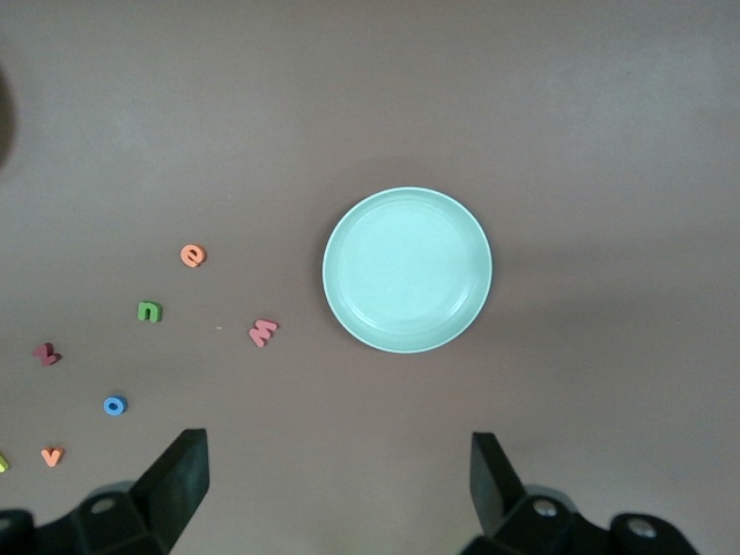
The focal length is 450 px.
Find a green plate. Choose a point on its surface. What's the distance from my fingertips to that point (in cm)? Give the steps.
Where the fingertips would meet: pixel (343, 442), depth ~ 16.4 cm
Green plate: pixel (407, 269), depth ~ 54.3 cm
Ahead = object depth - fingertip depth = 54.3 - 16.4 = 37.9 cm
Right of the fingertips ~ 5.3 cm
Down from the fingertips ~ -7.1 cm
Straight-line distance = sqrt(ahead**2 + right**2 + down**2) = sqrt(37.9**2 + 5.3**2 + (-7.1)**2) = 38.9 cm
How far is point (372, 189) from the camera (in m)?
0.525
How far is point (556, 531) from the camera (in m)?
0.097
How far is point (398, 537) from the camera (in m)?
0.633
